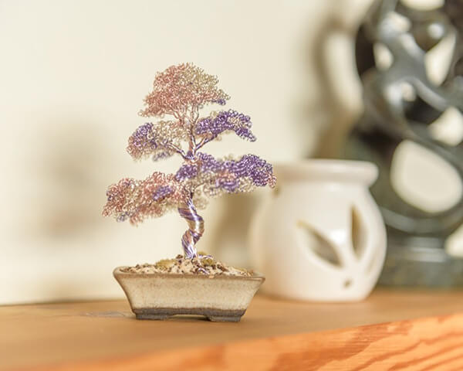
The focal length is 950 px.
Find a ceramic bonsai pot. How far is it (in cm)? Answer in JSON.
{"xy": [187, 294], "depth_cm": 48.5}
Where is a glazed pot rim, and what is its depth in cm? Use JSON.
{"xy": [185, 275], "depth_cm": 48.0}
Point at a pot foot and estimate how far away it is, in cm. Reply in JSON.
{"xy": [224, 318], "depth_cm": 49.0}
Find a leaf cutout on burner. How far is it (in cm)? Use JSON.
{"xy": [357, 233], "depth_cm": 65.3}
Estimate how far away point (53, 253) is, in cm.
56.5
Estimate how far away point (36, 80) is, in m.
0.553
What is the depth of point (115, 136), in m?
0.594
